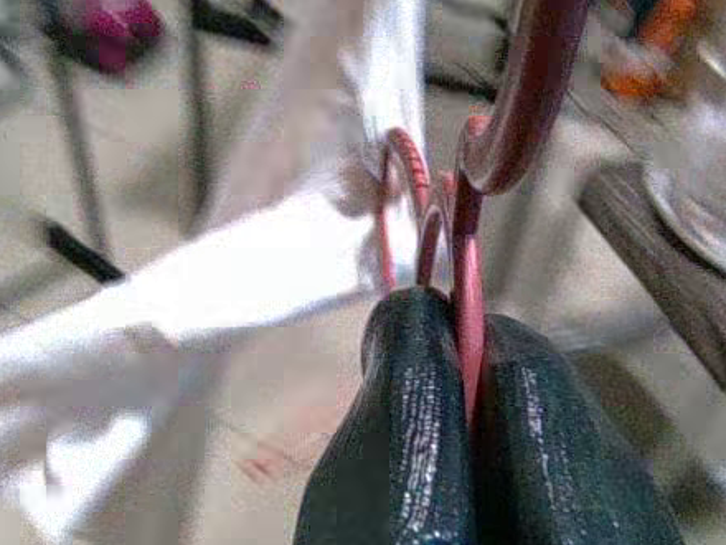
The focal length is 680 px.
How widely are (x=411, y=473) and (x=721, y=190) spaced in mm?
833

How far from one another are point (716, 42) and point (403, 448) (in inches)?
35.00

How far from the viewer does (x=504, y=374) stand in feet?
0.235

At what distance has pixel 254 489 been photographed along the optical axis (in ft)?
3.215

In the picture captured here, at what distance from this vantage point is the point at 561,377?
71mm

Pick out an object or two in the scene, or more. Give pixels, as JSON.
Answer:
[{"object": "dark red hanger", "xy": [543, 33]}]

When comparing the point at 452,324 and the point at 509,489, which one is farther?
the point at 452,324

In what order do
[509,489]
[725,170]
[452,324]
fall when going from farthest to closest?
[725,170]
[452,324]
[509,489]

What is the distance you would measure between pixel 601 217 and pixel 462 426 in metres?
1.004

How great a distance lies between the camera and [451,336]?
83mm

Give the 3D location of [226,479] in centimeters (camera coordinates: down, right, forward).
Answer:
(30.4, -19.9, 98.7)

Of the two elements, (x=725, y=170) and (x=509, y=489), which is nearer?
(x=509, y=489)

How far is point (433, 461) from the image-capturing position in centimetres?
6.3

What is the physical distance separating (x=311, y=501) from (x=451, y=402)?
0.69 inches

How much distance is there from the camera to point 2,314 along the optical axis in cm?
117.0

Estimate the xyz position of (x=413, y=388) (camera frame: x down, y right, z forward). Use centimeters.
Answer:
(1.2, 0.5, 7.0)

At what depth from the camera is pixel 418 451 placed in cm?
6.4

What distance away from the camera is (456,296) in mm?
88
